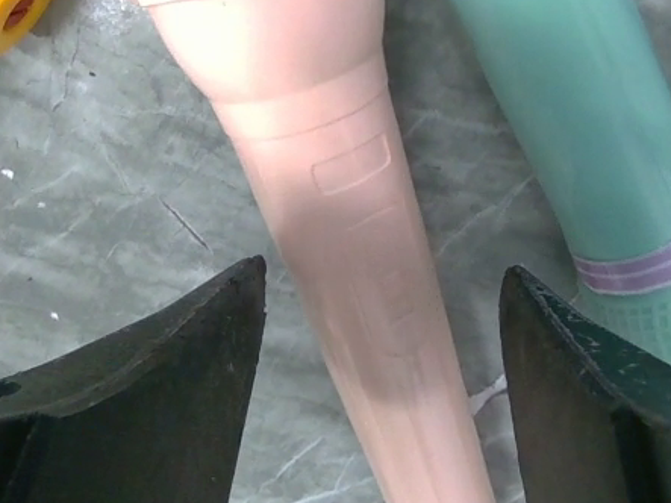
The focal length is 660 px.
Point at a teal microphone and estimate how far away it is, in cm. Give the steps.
Position in the image: (570, 90)
Edge pixels: (523, 150), (665, 82)
Apparent size = sqrt((665 - 523)^2 + (150 - 82)^2) = 157 px
True size ≈ 3.2 cm
Distance = focal length * true size / apparent size = 660 * 3.2 / 157 = 13.5 cm
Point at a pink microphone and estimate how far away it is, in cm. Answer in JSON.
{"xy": [350, 212], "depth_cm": 13.4}
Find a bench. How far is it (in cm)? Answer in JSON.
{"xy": [70, 226], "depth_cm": 17.5}
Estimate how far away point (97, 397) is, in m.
0.073
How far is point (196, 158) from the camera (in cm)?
16.8
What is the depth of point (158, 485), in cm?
8.6
